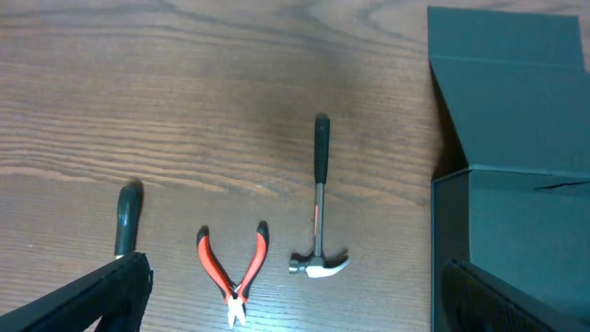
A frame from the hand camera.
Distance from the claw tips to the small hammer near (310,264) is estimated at 24 centimeters.
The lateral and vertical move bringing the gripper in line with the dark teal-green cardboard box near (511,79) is 26 centimeters right and 1 centimeter up.
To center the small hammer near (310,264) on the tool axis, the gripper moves 1 centimeter right and 17 centimeters down.
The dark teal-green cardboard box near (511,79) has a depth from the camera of 37 centimeters.
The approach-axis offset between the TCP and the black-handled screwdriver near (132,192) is 22 centimeters.
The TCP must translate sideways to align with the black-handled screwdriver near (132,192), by 18 centimeters left.
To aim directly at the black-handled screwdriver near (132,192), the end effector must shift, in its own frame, down.
